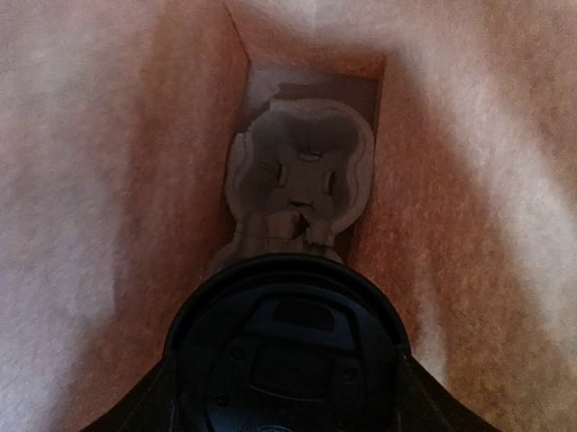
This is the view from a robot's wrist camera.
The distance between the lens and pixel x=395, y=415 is 0.068m.
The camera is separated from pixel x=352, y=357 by 0.079m.
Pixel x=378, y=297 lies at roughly 0.088m from the camera.
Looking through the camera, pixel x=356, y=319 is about 0.083m away.
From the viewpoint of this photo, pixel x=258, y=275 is 0.092m away.
